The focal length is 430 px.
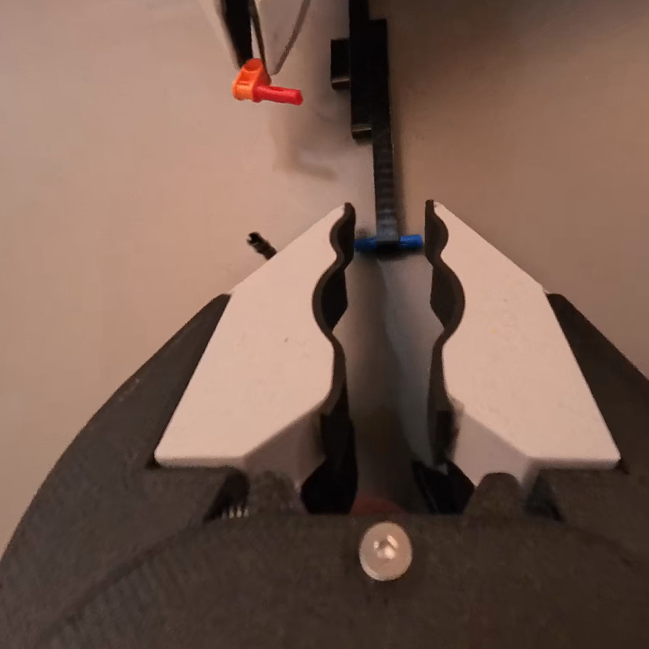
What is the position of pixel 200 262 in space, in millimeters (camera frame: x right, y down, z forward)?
(-44, -26, 166)

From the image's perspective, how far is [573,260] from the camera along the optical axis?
0.441 feet

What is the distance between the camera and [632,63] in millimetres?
137

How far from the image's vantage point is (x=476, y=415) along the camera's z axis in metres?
0.069

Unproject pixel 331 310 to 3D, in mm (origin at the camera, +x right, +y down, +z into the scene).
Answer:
(3, -5, 105)

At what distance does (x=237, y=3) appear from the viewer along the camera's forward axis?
12.9cm

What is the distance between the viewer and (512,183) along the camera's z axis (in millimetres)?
143

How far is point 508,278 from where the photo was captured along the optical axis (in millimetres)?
92

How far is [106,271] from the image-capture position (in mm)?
174

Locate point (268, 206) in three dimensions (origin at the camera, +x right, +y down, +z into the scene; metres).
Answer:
(-0.020, -0.047, 0.164)

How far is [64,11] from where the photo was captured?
0.203 m

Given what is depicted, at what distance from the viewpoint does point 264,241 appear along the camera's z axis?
152 millimetres
